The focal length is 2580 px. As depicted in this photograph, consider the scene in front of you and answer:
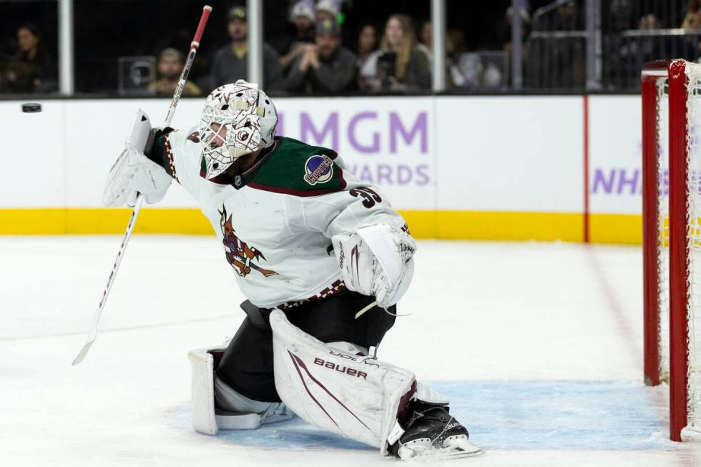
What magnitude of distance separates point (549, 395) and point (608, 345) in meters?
1.63

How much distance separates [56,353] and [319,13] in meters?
7.27

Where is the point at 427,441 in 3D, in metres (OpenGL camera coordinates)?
(0.17, -0.46, -5.66)

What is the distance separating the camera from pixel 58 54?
632 inches

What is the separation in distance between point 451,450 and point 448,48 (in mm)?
9569

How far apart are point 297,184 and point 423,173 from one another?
919 cm

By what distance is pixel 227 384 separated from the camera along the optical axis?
6.36m

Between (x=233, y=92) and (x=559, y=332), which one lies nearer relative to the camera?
(x=233, y=92)

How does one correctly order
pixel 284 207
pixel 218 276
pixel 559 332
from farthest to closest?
1. pixel 218 276
2. pixel 559 332
3. pixel 284 207

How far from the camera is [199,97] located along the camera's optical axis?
612 inches

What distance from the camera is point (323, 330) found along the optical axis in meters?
5.91

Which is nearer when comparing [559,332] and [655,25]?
[559,332]

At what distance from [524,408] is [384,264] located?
1.49 m

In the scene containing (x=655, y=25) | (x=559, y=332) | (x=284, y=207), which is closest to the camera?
(x=284, y=207)

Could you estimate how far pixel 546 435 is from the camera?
6.15 meters

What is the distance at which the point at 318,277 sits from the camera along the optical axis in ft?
19.5

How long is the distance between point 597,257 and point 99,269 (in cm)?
261

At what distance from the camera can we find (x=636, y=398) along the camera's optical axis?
22.9 feet

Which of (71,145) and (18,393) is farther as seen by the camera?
(71,145)

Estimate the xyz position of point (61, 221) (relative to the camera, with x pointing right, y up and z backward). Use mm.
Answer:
(-1776, 75, -15836)

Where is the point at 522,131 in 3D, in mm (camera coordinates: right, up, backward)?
(977, 581, -14656)

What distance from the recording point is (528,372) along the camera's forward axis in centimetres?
773

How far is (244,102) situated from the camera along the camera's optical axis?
5828mm
